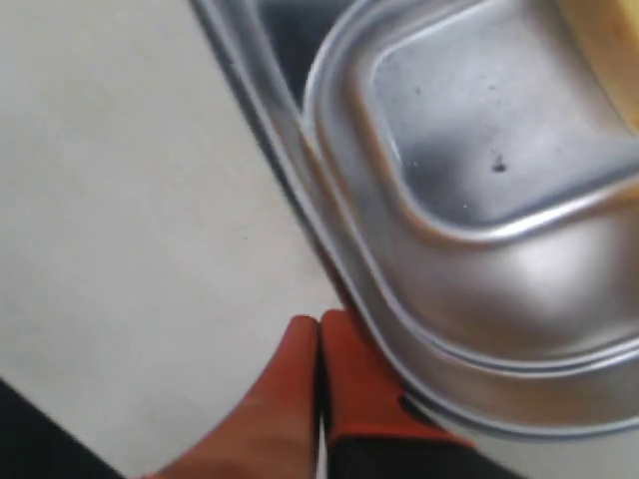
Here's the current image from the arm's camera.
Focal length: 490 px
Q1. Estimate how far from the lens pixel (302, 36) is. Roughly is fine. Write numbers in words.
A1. thirteen centimetres

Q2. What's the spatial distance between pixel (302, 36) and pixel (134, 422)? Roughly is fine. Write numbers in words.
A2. fifteen centimetres

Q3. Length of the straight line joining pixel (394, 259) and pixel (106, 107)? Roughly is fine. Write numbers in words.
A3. nine centimetres

